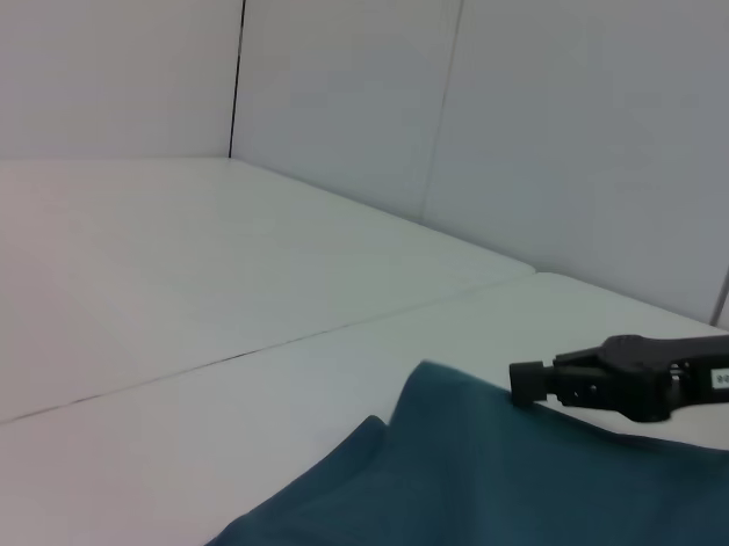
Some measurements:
Judging by eye, pixel (312, 145) is 107.0 centimetres from the camera.
Of the pair pixel (628, 402) and pixel (385, 80), the one farther out is pixel (385, 80).
The actual distance between pixel (466, 441) and pixel (206, 378) is close to 17.0 centimetres.
